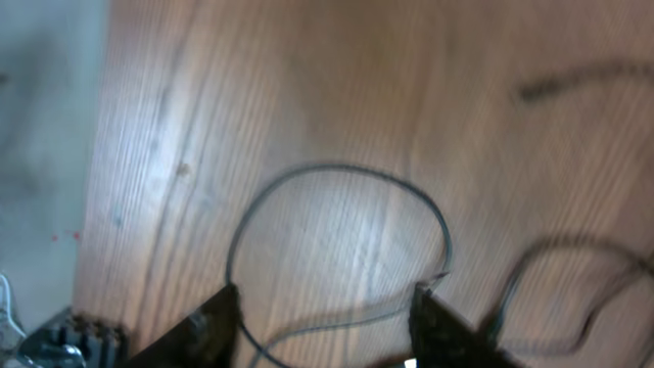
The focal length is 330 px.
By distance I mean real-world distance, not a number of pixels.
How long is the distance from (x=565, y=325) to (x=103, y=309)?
0.418 meters

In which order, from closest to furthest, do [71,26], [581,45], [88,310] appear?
1. [581,45]
2. [71,26]
3. [88,310]

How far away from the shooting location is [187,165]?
278 millimetres

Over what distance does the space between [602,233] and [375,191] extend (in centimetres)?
18.7

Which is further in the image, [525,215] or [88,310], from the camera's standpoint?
[88,310]

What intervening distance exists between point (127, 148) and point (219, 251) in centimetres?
11.7

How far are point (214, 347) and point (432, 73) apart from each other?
0.239 metres

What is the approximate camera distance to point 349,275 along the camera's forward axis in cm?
28.7

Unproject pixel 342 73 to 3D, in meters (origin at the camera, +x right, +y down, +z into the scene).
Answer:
(0.011, -0.086, 0.255)

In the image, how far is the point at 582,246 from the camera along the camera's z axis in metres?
0.269

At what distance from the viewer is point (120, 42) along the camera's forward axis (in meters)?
0.262

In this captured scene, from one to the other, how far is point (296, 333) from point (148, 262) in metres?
0.149

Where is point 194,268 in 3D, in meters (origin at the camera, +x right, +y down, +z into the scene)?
(-0.120, 0.074, 0.296)

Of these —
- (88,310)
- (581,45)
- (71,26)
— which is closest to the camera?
(581,45)

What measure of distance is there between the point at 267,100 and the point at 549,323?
30.4cm

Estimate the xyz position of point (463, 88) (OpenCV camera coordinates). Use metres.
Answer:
(0.103, -0.074, 0.251)

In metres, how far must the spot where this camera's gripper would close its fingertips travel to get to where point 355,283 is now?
0.201

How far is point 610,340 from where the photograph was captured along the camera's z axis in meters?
0.283

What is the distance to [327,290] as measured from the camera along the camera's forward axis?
0.291 metres

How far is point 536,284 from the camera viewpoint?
0.911 ft

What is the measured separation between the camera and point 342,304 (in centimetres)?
29.3

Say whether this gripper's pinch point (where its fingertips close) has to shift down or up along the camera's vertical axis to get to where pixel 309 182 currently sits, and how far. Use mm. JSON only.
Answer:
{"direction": "up", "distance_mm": 36}

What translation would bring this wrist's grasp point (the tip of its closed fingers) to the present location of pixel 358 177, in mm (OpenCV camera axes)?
(25, -40, 175)

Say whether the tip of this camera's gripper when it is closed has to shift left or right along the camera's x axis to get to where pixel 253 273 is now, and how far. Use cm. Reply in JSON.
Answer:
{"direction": "left", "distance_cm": 6.5}

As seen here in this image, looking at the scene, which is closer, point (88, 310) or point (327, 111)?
point (327, 111)

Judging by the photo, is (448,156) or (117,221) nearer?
(448,156)

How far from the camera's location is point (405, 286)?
11.24 inches
